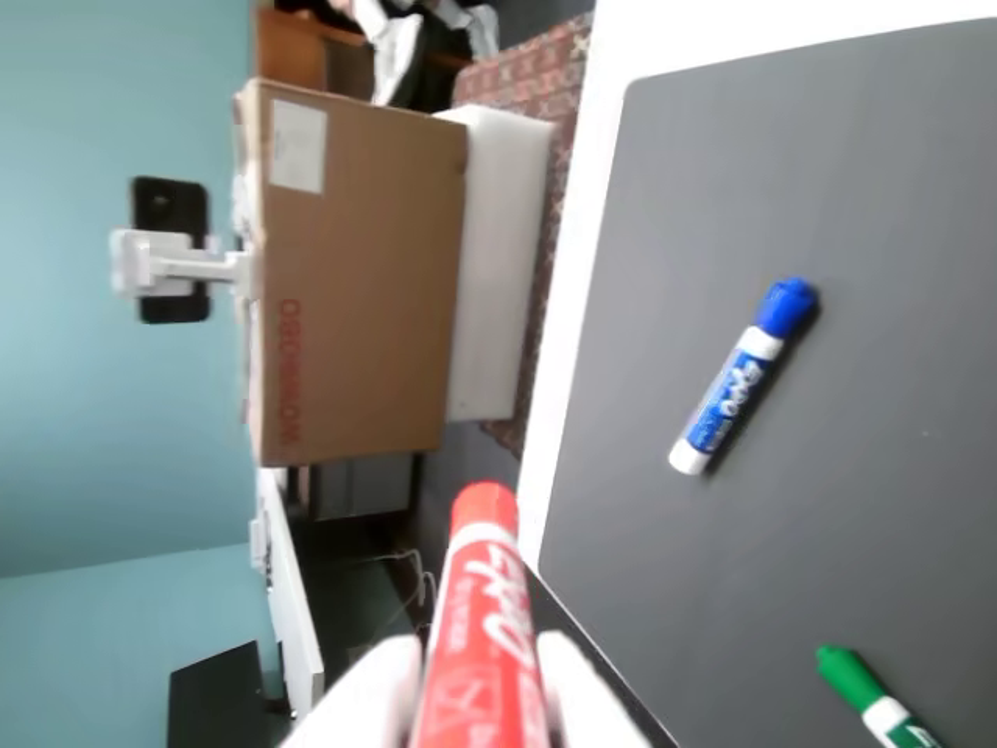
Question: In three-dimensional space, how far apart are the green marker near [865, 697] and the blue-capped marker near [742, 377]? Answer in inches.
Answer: 6.0 in or so.

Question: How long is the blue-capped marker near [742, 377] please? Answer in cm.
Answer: close to 12.5 cm

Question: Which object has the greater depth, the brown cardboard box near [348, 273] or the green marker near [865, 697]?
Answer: I'd go with the brown cardboard box.

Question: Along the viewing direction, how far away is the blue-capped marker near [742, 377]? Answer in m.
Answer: Somewhere near 0.283 m.

